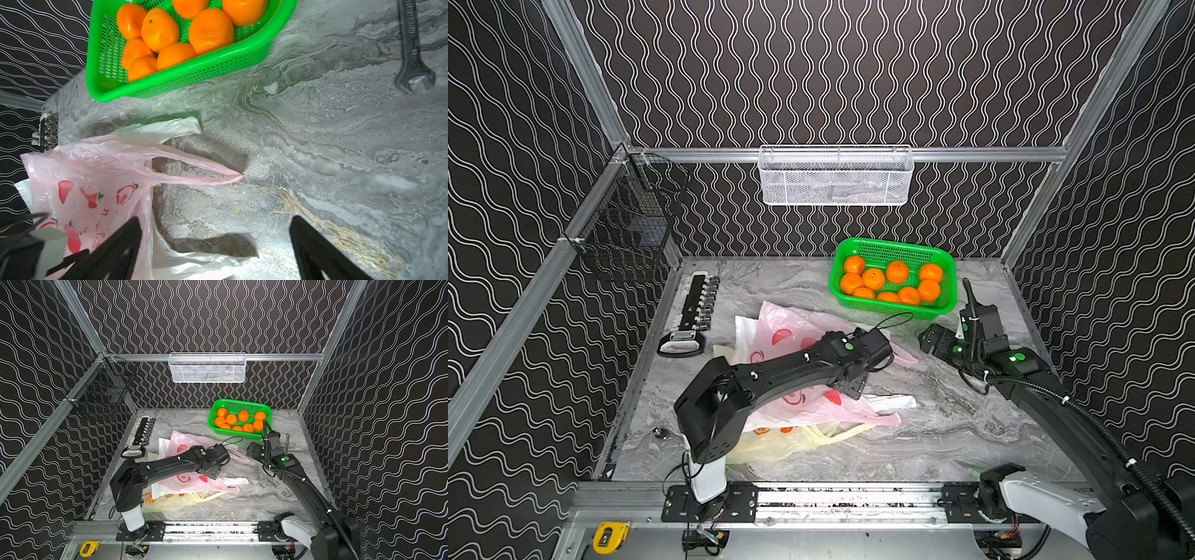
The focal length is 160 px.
Input: how far do the fingers have to go forward to get to the green perforated basket seen at (194, 70)
A rough figure will do.
Output: 6 inches
Input: In this picture, the green perforated basket seen at (194, 70) is left of the gripper or right?
Output: left
Input: Looking through the gripper camera, what's the vertical distance between the gripper's aim line and the green perforated basket seen at (194, 70)? A rough figure will do.
Output: up: 3 inches
